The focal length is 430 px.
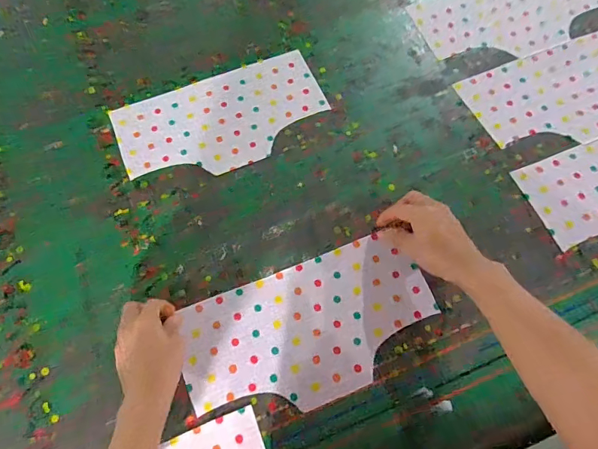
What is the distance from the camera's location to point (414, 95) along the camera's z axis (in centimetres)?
69.4

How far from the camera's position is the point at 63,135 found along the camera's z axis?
0.622 m

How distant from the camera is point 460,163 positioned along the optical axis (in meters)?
0.654

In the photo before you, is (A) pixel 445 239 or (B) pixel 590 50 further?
(B) pixel 590 50

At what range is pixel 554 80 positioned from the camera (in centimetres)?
70.5

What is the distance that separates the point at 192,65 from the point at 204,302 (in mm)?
388

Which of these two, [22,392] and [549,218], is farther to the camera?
[549,218]

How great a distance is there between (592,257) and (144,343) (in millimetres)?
573

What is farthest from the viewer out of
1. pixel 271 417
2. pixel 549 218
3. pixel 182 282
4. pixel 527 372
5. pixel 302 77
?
pixel 302 77

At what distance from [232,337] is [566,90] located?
0.625 metres

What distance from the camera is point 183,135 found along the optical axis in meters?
0.633

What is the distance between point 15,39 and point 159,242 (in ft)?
1.557

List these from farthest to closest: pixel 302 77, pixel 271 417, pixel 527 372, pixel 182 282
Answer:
pixel 302 77 > pixel 182 282 > pixel 271 417 > pixel 527 372

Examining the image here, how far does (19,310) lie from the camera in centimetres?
52.8

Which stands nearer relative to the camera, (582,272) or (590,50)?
(582,272)

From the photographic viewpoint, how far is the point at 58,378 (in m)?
0.498

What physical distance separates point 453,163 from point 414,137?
6.7 cm

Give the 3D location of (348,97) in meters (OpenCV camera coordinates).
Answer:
(0.075, -0.198, 0.677)

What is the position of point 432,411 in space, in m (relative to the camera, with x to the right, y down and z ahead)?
(0.154, 0.219, 0.520)

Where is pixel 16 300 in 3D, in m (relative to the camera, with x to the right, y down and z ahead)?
(-0.376, 0.102, 0.531)

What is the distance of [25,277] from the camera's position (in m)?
0.539

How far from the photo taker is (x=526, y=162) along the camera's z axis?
0.654 metres

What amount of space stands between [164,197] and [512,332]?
459mm
